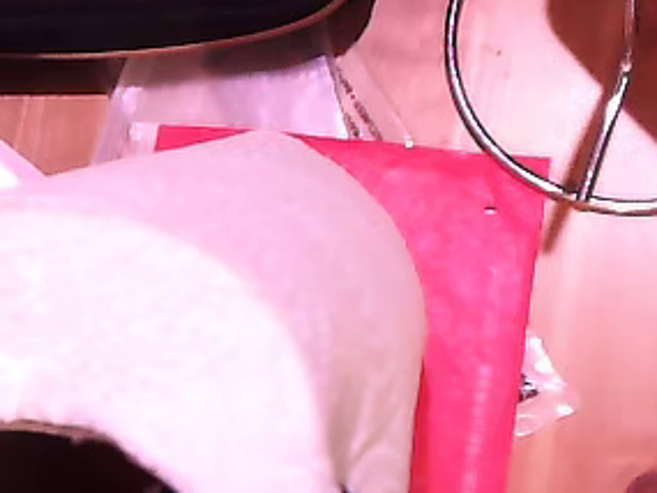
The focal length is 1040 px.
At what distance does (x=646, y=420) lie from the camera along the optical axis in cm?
37.8

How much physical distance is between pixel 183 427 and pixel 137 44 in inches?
12.51

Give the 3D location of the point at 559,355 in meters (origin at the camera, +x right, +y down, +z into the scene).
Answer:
(0.083, 0.040, 0.387)

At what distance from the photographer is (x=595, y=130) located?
0.397 m

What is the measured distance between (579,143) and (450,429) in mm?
115

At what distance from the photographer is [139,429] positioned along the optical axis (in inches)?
4.39

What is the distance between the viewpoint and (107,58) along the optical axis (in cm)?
44.3

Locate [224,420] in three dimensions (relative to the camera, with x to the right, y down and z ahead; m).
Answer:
(-0.011, 0.019, 0.112)

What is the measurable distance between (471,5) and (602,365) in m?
0.145

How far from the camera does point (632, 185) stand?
15.39 inches

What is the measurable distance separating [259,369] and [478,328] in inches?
11.31

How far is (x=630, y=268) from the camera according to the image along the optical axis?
387mm

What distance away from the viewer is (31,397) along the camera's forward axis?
111 millimetres

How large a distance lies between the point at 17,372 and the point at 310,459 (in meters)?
0.034

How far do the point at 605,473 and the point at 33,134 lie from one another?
0.270 metres

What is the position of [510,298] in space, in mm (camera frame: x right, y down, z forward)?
(66, 19, 392)

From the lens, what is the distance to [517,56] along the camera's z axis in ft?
1.338

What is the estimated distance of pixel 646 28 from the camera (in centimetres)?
39.9
